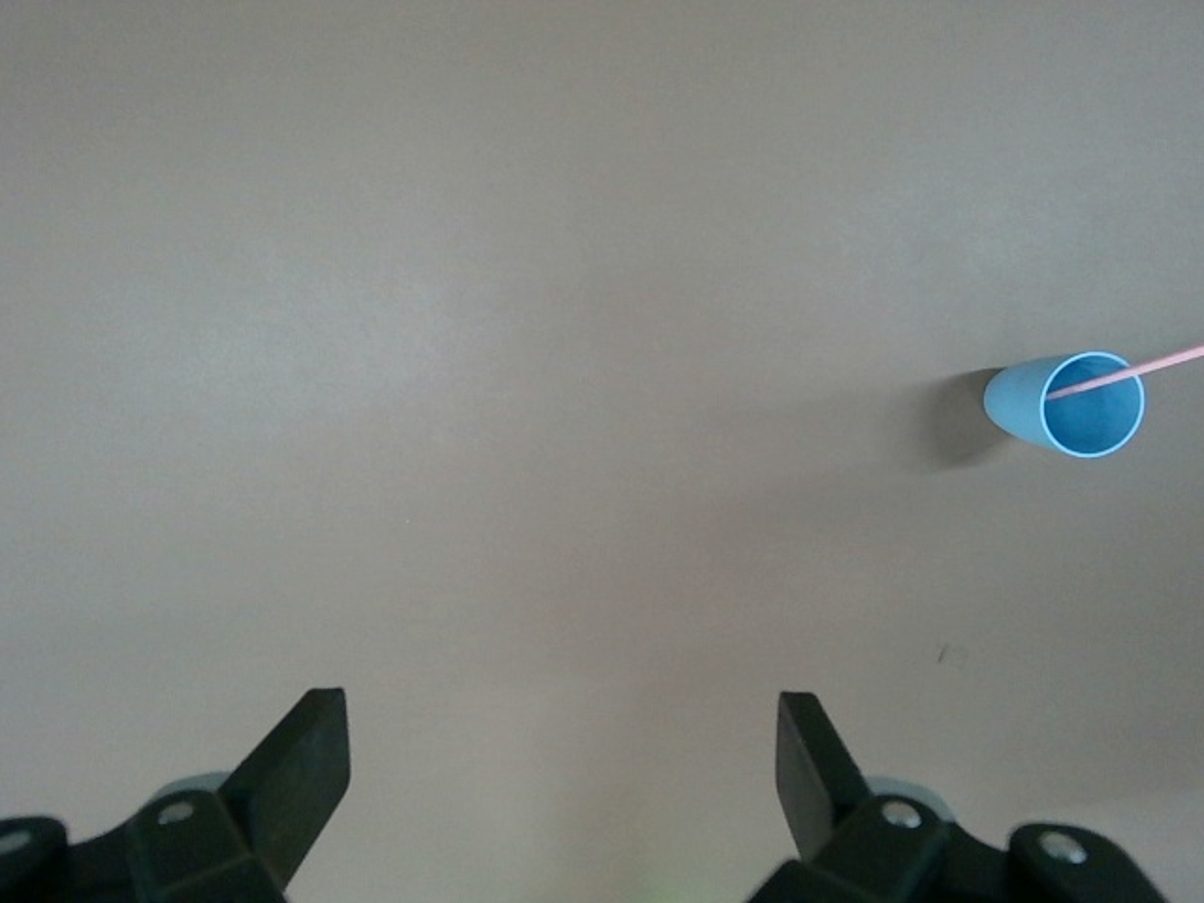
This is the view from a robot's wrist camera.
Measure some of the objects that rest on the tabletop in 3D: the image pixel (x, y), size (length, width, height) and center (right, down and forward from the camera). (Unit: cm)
blue cup: [1092, 424]; [8.4, 7.7, 10.0]; [36.1, -4.1, 57.9] cm

